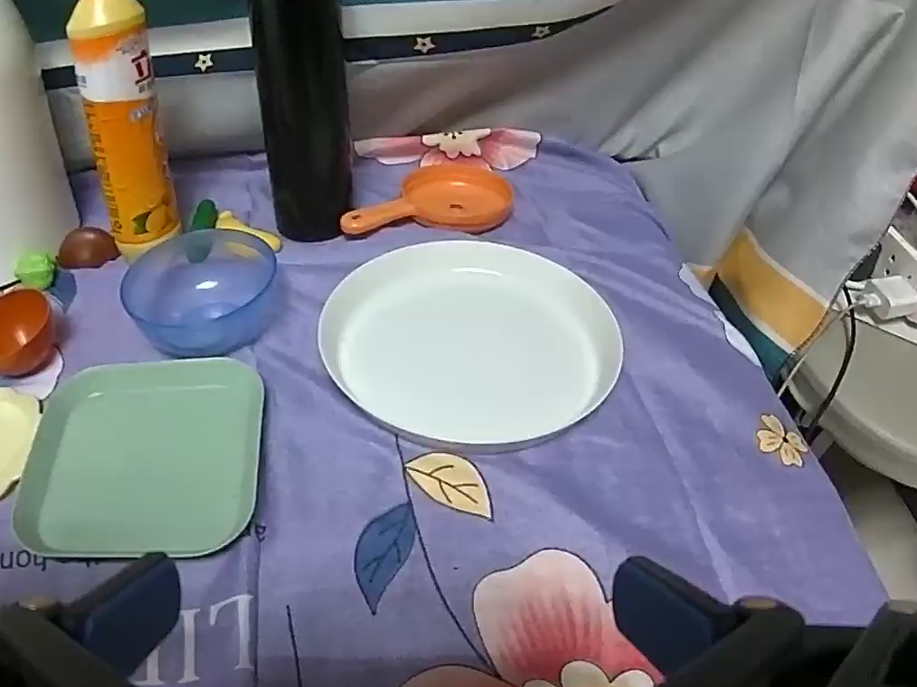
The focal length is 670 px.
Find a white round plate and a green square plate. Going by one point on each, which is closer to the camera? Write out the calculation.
White round plate: pixel (469, 341), depth ≈ 42.6 cm
Green square plate: pixel (148, 458), depth ≈ 36.5 cm
Compare the depths: 36.5 < 42.6
Answer: green square plate
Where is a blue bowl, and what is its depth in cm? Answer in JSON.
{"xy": [200, 291], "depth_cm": 47.1}
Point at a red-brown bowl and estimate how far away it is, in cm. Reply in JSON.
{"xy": [13, 332], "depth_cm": 41.7}
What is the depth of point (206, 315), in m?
0.452
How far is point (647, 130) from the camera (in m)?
0.586
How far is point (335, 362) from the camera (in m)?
0.407
